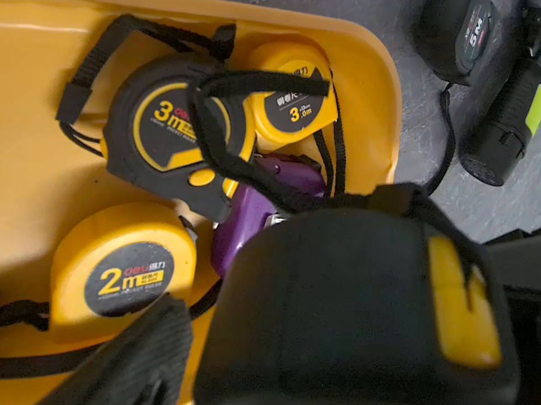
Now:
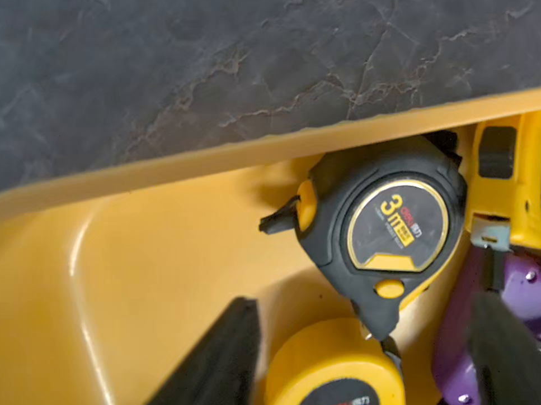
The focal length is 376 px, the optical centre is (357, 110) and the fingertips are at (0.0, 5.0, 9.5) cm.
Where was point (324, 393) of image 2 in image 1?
[123, 255]
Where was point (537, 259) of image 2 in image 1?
[285, 157]
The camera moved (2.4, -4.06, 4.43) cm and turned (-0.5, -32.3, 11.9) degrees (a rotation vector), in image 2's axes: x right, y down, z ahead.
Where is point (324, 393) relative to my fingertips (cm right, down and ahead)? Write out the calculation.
Match in image 1: (123, 255)
Lens distortion: small
Corrected for the turn = (123, 255) rotated by (0.5, 32.3, -11.9) degrees = (387, 251)
Shift in y = 251 - 393 = -142 px
Pixels from centre = 251 - 110 = 141 px
Depth = (focal length * move down - pixels from centre * move ahead) / shift = (376 * (-4.06) - 141 * 4.43) / (-142) = (-1526.56 - 624.63) / (-142) = -2151.19 / (-142) = 15.1 cm
Right of the camera ~ -1.3 cm
Down from the camera ~ 10.7 cm
Offset = (right, down, depth) - fingertips = (-1.3, 10.7, 15.1) - (0.0, 5.0, 9.5) = (-1.3, 5.7, 5.6) cm
Between the fingers? no
